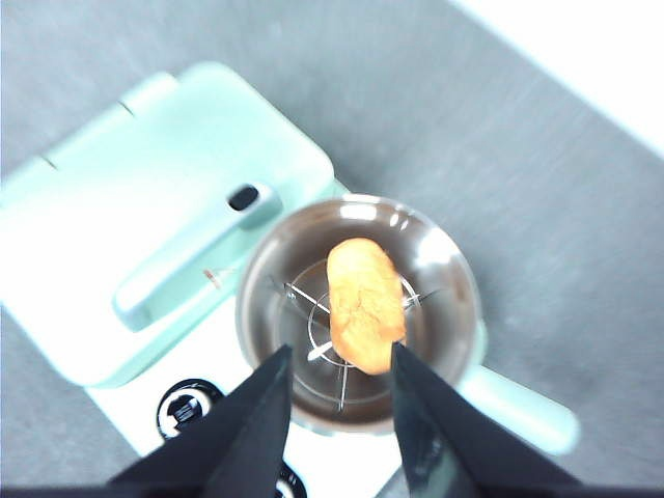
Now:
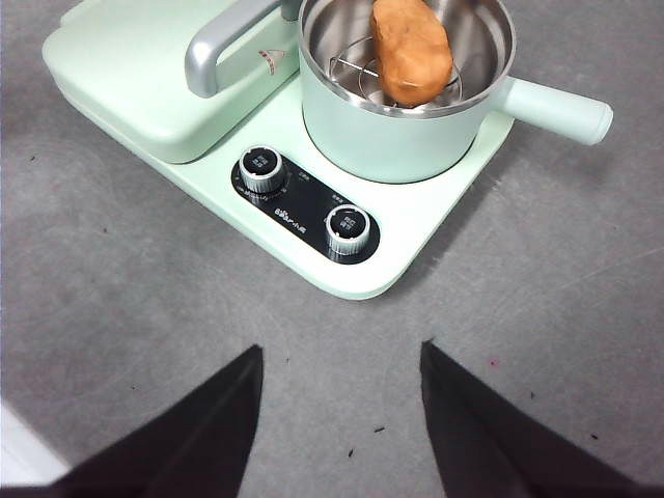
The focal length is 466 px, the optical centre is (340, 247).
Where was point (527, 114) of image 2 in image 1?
[485, 405]
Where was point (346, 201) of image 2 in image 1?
hidden
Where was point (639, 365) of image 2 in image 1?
out of view
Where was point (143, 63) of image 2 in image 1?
[72, 277]
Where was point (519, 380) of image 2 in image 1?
out of view
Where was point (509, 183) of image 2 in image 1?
hidden
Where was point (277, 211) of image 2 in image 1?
hidden
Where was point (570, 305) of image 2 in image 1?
out of view
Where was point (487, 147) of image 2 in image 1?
hidden
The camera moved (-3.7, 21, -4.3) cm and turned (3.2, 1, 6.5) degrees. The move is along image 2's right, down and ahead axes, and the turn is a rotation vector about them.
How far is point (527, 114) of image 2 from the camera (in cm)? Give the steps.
In image 1: (485, 405)
Lens distortion: small
Without the rotation = (485, 405) rotated by (-3.2, -1, -6.5) degrees = (498, 416)
Parallax in y = 416 − 114 = 302 px
Pixels from centre = 416 − 247 = 169 px
Depth = (focal length × move down − pixels from centre × move ahead) / parallax = (466 × 21 − 169 × (-4.3)) / 302 = (9786 − (-726.7)) / 302 = 10512.7 / 302 = 34.8 cm
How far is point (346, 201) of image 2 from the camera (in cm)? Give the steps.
In image 1: hidden, so can't triangulate
Depth ≈ 36.8 cm
